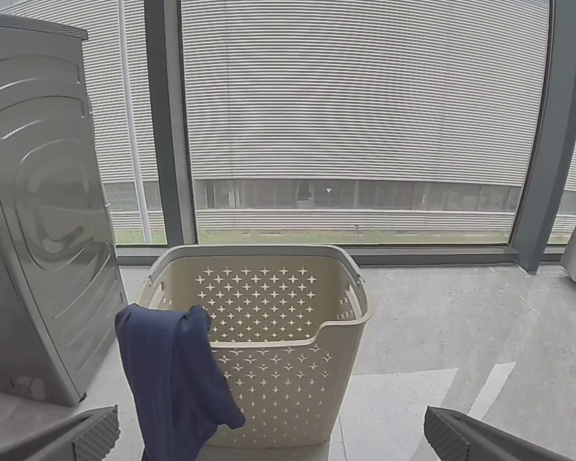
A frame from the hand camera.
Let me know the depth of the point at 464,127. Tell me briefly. That's 117.5 centimeters.
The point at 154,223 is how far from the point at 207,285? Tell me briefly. My estimate is 68.5 centimeters.
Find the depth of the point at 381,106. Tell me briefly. 113.1 centimeters.
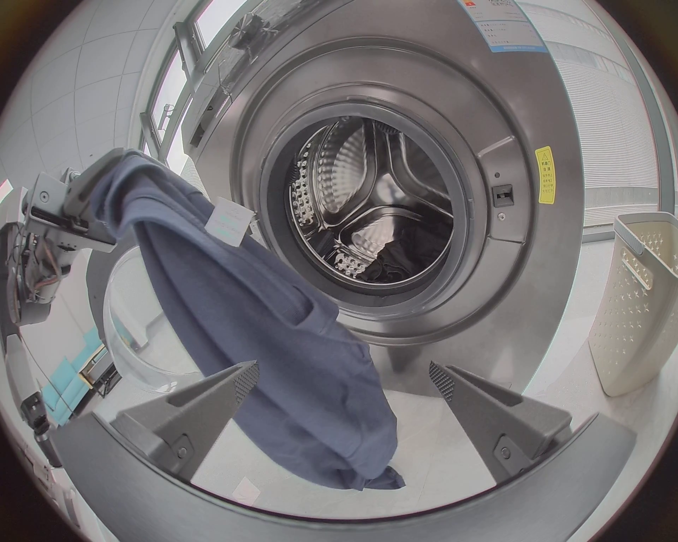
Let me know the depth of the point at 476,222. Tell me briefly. That's 16.3 centimeters.
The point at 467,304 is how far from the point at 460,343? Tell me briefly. My estimate is 8.2 centimeters.
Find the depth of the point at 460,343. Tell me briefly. 24.8 centimeters.
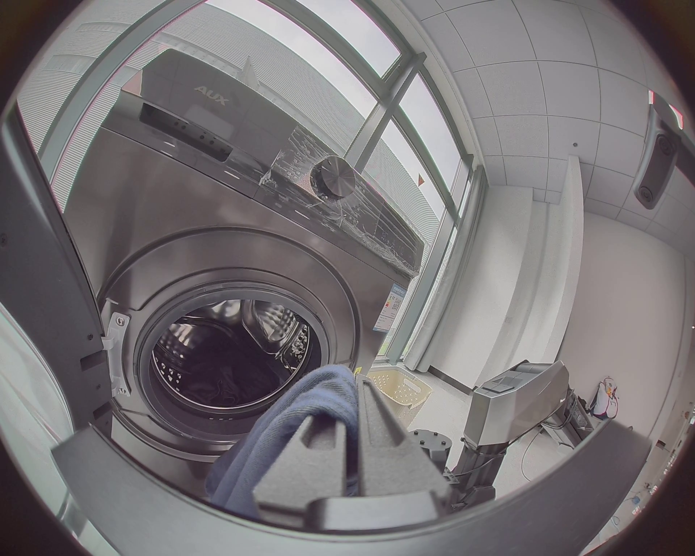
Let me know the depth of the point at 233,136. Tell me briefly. That's 15.0 centimeters.
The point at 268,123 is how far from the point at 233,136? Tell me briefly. My estimate is 4.7 centimeters.
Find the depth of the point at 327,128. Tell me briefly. 95.6 centimeters.
